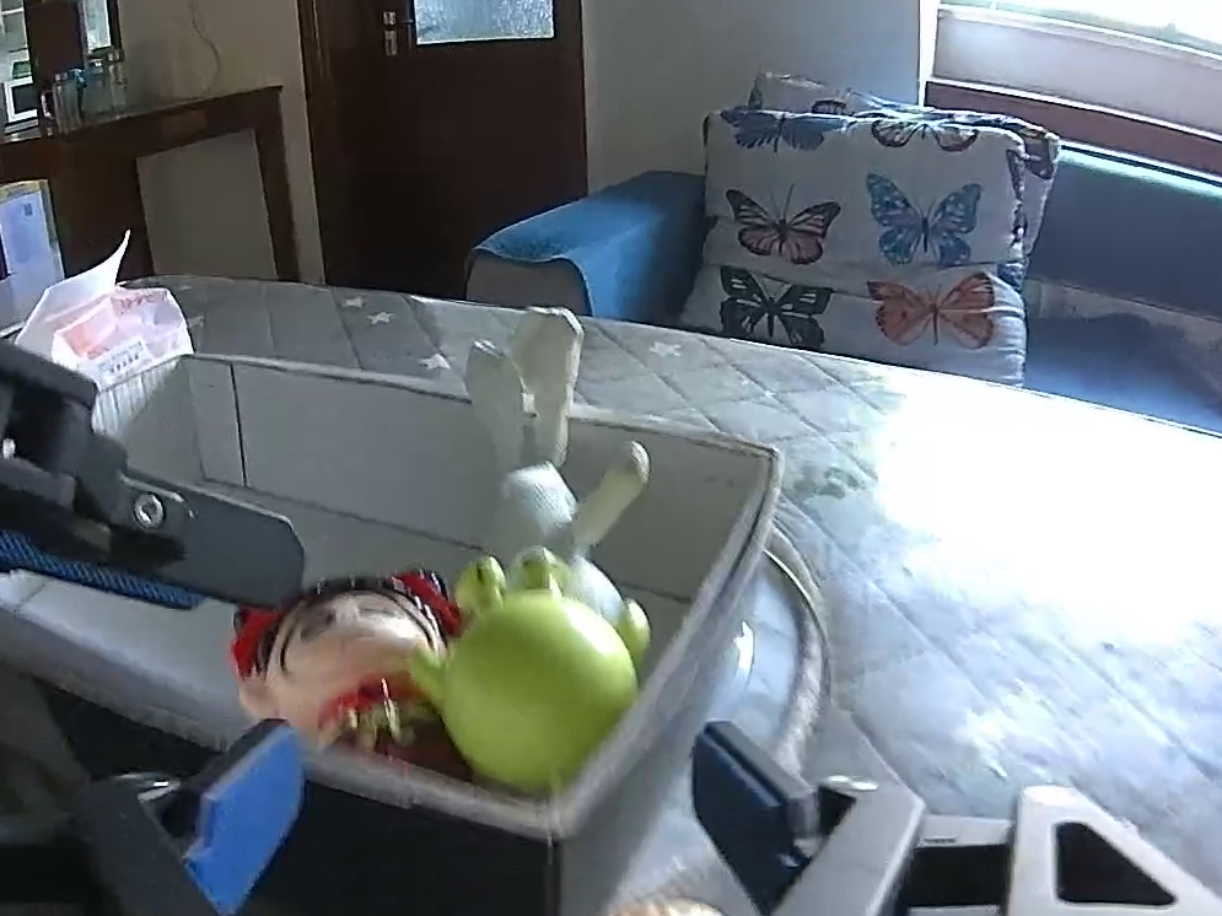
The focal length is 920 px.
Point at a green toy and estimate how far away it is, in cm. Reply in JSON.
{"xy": [539, 677], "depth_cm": 21.4}
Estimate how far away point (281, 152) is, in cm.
248.8
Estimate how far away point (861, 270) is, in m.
1.432
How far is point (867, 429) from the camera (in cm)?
47.1
